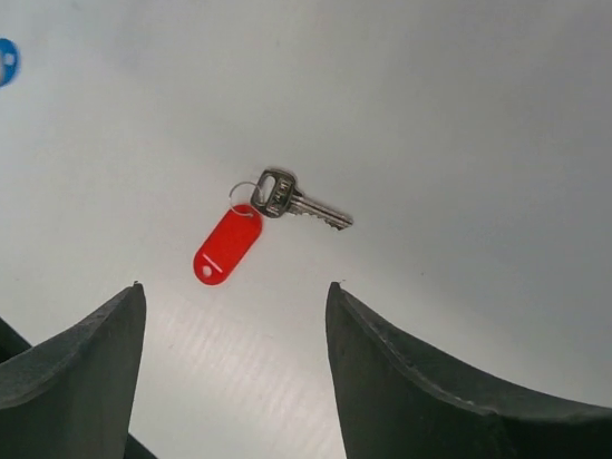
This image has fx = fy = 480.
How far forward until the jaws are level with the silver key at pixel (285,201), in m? 0.091
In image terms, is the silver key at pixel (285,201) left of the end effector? No.
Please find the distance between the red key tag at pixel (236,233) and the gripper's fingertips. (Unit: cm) 10.7
